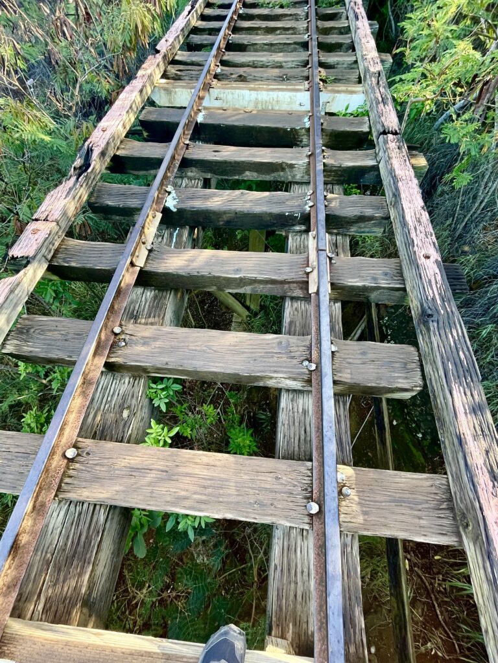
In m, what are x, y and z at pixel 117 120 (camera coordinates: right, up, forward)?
(-1.05, 1.69, 2.95)

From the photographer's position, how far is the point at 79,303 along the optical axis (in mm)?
2816

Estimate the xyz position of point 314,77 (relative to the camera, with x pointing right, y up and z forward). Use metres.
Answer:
(0.66, 2.54, 3.69)

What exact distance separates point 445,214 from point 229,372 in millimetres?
2608

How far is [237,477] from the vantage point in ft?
5.00

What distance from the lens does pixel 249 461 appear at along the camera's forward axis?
1.57m

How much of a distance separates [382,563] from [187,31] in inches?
237

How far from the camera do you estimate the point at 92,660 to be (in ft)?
3.84

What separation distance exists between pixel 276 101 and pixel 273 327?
7.74 feet

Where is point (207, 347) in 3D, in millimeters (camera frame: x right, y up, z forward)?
(-216, -83, 1937)

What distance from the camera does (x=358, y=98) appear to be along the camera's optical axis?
144 inches

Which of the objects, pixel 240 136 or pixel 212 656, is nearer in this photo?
pixel 212 656

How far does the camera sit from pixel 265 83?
3.77 metres

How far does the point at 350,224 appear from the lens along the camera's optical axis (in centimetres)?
259

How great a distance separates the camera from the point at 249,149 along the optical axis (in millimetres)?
3129

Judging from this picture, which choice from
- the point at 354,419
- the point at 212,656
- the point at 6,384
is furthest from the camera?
the point at 354,419

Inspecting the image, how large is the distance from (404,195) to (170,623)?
2914 mm

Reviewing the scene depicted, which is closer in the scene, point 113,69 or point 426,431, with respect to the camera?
point 426,431

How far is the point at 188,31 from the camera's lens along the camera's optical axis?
469 centimetres

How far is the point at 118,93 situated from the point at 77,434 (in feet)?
11.5

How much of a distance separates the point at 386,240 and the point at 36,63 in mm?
4402

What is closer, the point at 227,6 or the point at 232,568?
the point at 232,568

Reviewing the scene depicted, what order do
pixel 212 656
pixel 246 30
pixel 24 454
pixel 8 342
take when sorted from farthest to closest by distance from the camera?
1. pixel 246 30
2. pixel 8 342
3. pixel 24 454
4. pixel 212 656
